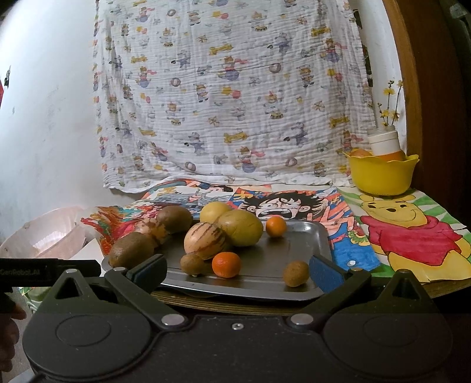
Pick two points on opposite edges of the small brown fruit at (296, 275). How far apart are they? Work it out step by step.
Real span ≈ 2.8 cm
Opposite edges: (296, 260), (296, 287)
Span in the image = 287 - 260 = 27 px
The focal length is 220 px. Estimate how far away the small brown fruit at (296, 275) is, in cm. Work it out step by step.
Depth = focal length · real span / span in the image = 220 · 2.8 / 27 = 22.8 cm
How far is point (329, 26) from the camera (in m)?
0.457
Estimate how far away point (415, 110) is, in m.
0.405
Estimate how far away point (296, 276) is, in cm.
21.0
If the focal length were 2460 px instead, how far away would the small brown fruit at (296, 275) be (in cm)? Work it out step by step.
Depth = focal length · real span / span in the image = 2460 · 2.8 / 27 = 255.1 cm
